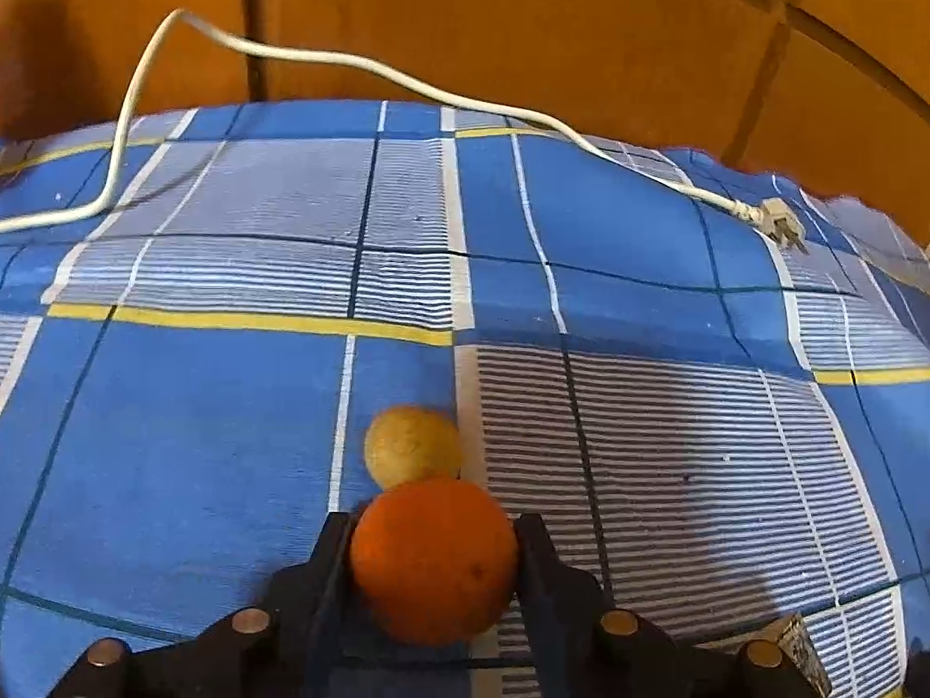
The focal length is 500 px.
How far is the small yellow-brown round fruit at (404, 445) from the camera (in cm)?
12.9
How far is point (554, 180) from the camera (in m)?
0.24
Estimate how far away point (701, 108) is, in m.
0.31
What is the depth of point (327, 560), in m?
0.10
